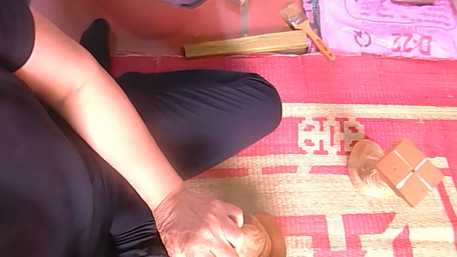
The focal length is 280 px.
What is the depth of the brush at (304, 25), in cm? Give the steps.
Opposite edges: (286, 6), (333, 60)
Real size parallel to the image plane ≈ 17.4 cm
Size in pixels = √((333 - 286)² + (60 - 6)²) = 72 px
Distance = focal length · real size / size in pixels = 280 · 17.4 / 72 = 67.7 cm
